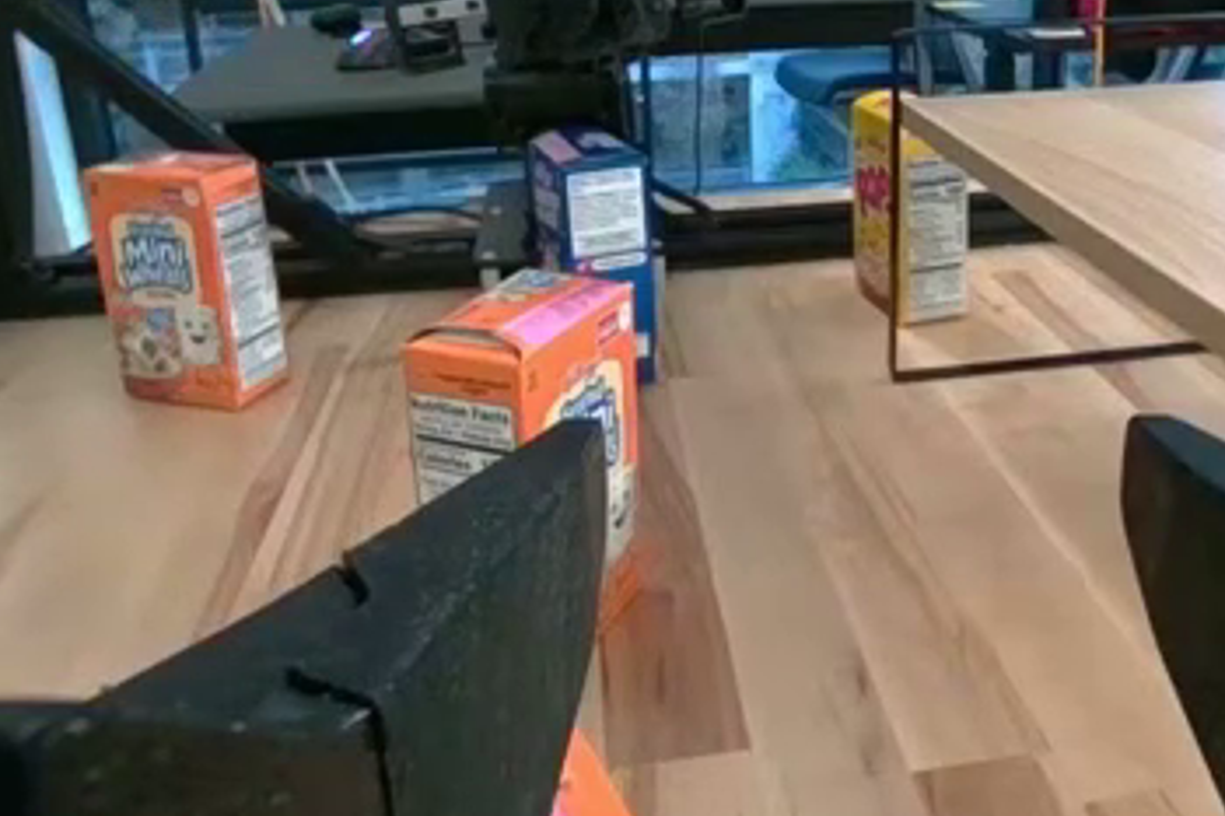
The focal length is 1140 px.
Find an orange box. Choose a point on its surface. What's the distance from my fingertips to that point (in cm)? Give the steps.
Where the fingertips would meet: pixel (883, 461), depth ≈ 10.9 cm
Orange box: pixel (176, 215), depth ≈ 54.3 cm
Forward = object depth - fingertip depth = 54.3 - 10.9 = 43.4 cm
Right of the fingertips ≈ -29.8 cm
Down from the fingertips ≈ -4.4 cm
Distance = sqrt(forward^2 + right^2 + down^2) = sqrt(43.4^2 + (-29.8)^2 + (-4.4)^2) = 52.8 cm
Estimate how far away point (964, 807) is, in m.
0.32
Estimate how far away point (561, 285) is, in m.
0.37
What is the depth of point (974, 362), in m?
0.61
